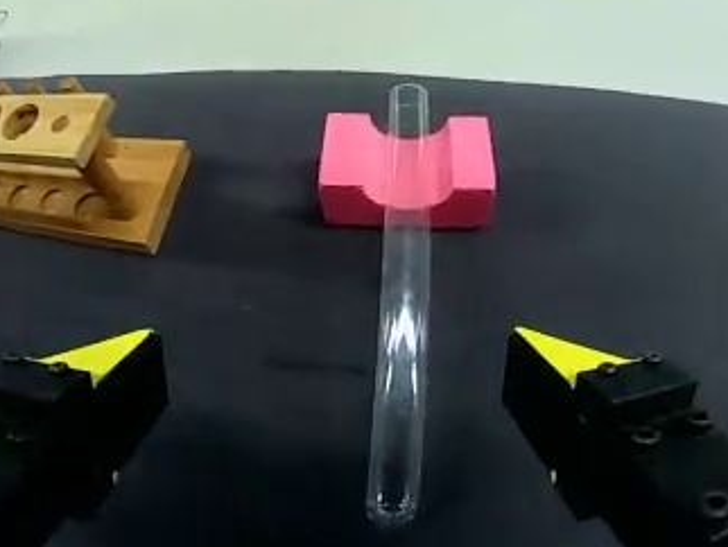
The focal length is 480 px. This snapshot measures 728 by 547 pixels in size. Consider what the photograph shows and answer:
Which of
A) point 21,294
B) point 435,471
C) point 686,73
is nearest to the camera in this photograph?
point 435,471

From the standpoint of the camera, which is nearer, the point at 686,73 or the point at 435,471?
the point at 435,471

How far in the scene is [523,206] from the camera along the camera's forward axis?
0.239m

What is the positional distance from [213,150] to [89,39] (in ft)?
6.016

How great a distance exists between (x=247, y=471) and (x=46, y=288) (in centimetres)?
14.9

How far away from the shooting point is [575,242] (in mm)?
230

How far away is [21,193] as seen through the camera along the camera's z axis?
0.240 m

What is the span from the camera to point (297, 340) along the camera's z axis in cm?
21.5

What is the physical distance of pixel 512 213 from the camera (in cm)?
23.8

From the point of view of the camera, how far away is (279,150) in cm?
26.0

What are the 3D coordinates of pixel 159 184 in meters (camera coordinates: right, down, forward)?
(-0.110, -0.045, 0.238)

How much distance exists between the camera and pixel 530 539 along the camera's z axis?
173 mm

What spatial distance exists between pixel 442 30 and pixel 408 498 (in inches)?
62.53

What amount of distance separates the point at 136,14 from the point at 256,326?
1926 millimetres

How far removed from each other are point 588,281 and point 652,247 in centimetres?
4.7

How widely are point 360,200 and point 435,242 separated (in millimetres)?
44

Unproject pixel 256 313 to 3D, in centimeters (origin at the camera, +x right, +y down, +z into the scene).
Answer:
(-5.0, 2.0, 22.1)

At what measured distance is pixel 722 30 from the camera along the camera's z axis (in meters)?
1.452

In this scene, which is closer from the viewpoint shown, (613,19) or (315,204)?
(315,204)

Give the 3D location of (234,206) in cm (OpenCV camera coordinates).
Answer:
(-6.9, -3.4, 24.5)

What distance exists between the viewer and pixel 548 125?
261 millimetres

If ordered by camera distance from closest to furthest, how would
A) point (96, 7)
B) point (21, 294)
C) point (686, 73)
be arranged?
point (21, 294) → point (686, 73) → point (96, 7)

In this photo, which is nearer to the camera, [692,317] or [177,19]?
[692,317]
